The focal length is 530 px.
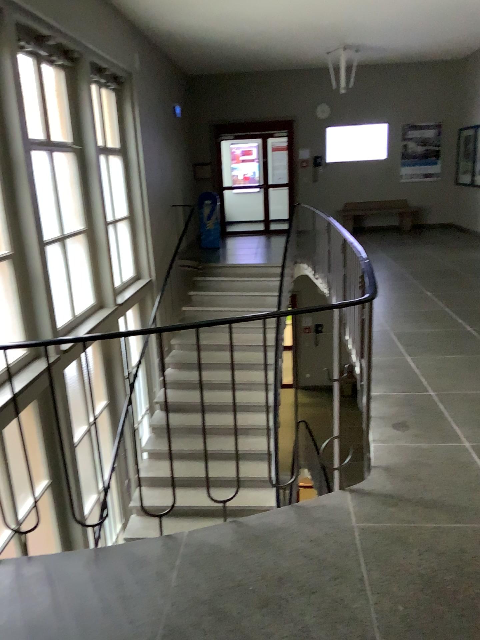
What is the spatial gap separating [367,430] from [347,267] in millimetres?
1600

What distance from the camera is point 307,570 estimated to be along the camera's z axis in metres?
2.01

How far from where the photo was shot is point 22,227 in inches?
168

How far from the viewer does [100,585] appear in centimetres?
198

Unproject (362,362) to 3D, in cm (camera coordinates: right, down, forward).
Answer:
(80, 32, 342)

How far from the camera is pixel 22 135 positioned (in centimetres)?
412

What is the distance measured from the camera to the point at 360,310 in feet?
11.3

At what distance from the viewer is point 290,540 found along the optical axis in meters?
2.18

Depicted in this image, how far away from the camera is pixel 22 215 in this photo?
4246mm

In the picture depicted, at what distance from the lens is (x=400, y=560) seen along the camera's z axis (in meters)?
2.04

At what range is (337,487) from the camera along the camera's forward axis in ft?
8.23

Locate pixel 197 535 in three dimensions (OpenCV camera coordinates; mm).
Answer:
(-175, 936, 2230)

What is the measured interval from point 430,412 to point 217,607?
1.91 m

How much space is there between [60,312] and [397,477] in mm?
3301

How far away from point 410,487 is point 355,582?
689 millimetres

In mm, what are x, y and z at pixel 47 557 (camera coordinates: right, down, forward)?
(-771, 985, 2131)
